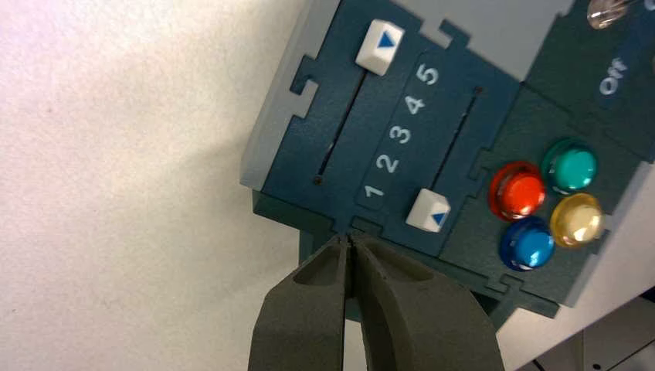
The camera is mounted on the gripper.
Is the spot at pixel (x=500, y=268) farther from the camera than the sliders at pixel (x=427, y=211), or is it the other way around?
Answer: Of the spot at pixel (x=500, y=268) and the sliders at pixel (x=427, y=211), the one with the larger depth is the spot at pixel (x=500, y=268).
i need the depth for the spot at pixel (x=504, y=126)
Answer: The spot at pixel (x=504, y=126) is at a depth of 17.4 cm.
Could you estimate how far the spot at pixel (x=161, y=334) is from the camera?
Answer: From the lens, the spot at pixel (x=161, y=334) is about 24.4 cm away.
